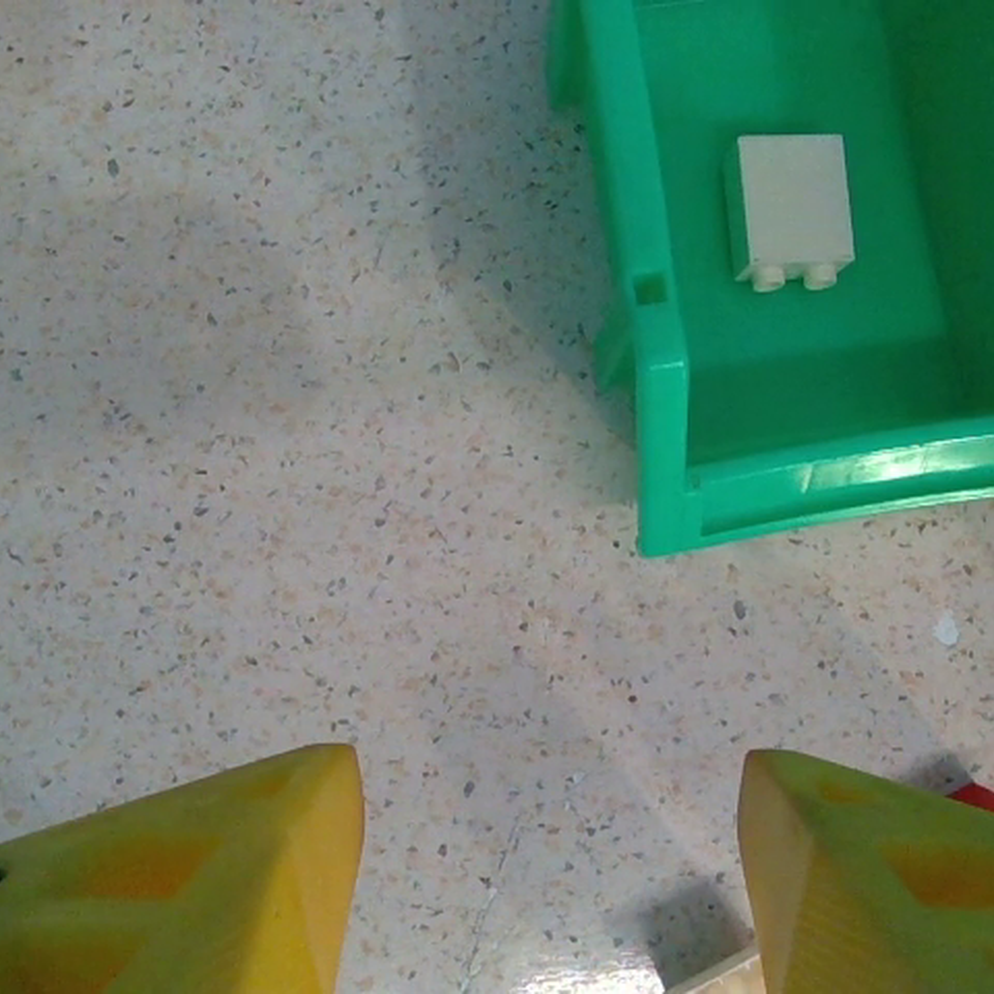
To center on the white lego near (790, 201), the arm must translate right.
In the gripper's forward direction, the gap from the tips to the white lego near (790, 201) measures 17.7 centimeters.
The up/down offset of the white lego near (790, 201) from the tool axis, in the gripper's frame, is 4.3 centimeters up.
